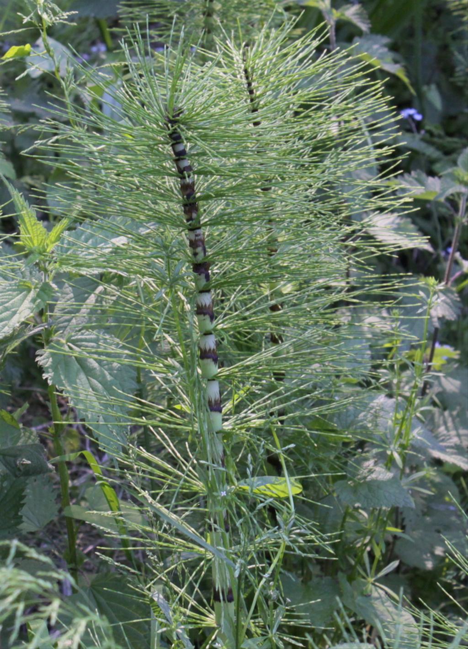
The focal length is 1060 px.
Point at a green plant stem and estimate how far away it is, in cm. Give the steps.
Location: (63, 479)
Opposite edges: (51, 385), (77, 582)
Apparent size = sqrt((77 - 51)^2 + (582 - 385)^2) = 199 px
Actual size: about 22.6 cm
Depth = focal length * actual size / apparent size = 1060 * 22.6 / 199 = 120.4 cm
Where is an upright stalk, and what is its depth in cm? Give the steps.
Location: (213, 391)
Opposite edges: (178, 111), (232, 648)
Apparent size = sqrt((232 - 178)^2 + (648 - 111)^2) = 540 px
Actual size: about 52.2 cm
Depth = focal length * actual size / apparent size = 1060 * 52.2 / 540 = 102.5 cm
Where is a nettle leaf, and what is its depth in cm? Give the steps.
Location: (93, 381)
Opposite edges: (67, 335), (124, 442)
Apparent size = sqrt((124 - 67)^2 + (442 - 335)^2) = 121 px
Actual size: about 12.9 cm
Depth = focal length * actual size / apparent size = 1060 * 12.9 / 121 = 113.0 cm
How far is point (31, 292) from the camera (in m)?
1.14
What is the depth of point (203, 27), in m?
1.62
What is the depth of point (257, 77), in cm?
111.9
